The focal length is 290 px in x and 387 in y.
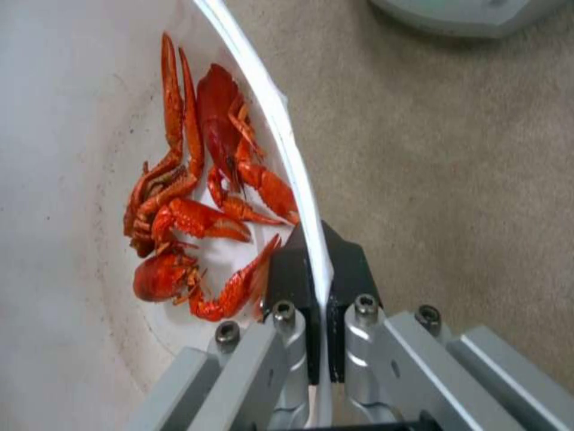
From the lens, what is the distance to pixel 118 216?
212 mm

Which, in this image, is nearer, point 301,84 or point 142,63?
point 142,63

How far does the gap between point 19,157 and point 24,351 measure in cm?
9.5

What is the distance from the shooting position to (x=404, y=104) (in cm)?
68.7

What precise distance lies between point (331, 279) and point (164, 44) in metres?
0.144

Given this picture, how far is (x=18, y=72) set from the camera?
0.533 ft

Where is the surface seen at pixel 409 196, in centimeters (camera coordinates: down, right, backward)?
(-3.4, 29.7, -70.5)

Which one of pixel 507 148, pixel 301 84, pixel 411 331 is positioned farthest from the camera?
pixel 301 84

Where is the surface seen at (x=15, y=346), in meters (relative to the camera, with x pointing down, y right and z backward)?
(0.064, -0.177, -0.187)

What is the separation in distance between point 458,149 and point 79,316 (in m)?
0.707

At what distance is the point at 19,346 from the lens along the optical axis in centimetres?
18.8

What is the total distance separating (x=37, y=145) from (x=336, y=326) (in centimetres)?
20.4

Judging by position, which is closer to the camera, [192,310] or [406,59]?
[192,310]

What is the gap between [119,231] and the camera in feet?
0.700

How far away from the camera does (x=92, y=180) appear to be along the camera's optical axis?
207 mm

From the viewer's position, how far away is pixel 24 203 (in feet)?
0.616

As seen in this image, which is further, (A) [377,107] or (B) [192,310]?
(A) [377,107]

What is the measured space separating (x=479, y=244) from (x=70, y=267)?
728 mm

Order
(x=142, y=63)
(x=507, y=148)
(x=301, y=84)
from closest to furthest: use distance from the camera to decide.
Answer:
(x=142, y=63) → (x=507, y=148) → (x=301, y=84)

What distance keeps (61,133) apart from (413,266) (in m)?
0.714

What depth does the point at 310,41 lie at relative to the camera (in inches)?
30.36

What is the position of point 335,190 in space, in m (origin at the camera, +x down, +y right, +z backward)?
(-0.050, 0.130, -0.791)

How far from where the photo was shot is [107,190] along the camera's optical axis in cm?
21.0
